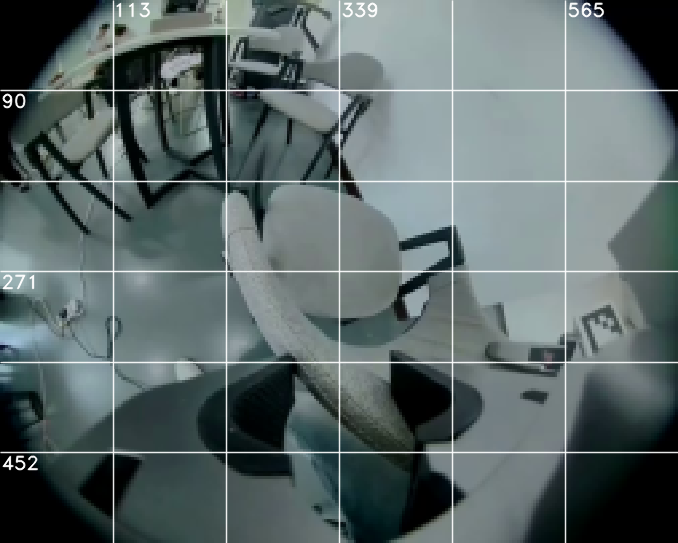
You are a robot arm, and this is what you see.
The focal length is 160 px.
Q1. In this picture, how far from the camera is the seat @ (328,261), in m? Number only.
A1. 0.389

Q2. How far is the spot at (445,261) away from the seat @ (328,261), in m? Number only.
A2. 0.310

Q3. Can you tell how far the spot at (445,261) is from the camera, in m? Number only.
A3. 0.385

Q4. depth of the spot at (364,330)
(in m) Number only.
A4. 0.871

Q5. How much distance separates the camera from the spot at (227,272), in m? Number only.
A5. 0.642

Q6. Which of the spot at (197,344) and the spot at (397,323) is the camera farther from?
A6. spot at (397,323)

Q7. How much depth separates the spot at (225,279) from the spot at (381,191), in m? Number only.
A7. 0.255

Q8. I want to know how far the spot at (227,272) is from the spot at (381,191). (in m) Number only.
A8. 0.941

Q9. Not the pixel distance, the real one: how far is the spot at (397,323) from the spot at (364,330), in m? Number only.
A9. 0.263

